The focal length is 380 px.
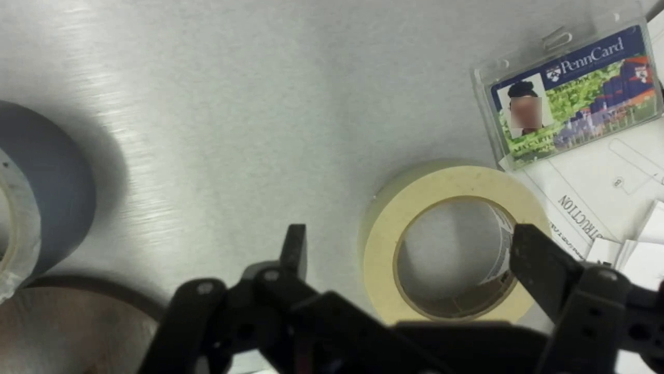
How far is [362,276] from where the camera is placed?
0.230 metres

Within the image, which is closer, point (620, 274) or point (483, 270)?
point (620, 274)

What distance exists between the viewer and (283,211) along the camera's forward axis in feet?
0.773

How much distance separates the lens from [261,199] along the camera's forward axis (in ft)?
0.763

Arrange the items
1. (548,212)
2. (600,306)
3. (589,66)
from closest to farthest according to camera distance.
(600,306) < (589,66) < (548,212)

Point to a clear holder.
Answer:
(575,98)

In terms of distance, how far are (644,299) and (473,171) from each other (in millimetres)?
108

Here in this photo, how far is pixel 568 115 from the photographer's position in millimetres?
220

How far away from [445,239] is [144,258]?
0.627 ft

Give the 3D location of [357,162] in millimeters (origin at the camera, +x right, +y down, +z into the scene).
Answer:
(15, -15, 231)

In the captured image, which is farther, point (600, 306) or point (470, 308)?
point (470, 308)

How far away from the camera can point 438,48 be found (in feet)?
0.712

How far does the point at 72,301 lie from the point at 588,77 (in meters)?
0.325

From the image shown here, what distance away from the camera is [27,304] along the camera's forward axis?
223mm

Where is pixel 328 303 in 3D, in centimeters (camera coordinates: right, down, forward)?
(-0.1, 2.9, 9.5)

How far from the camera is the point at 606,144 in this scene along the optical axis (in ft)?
0.774

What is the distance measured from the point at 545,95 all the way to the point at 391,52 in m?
0.092

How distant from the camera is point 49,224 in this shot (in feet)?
0.601
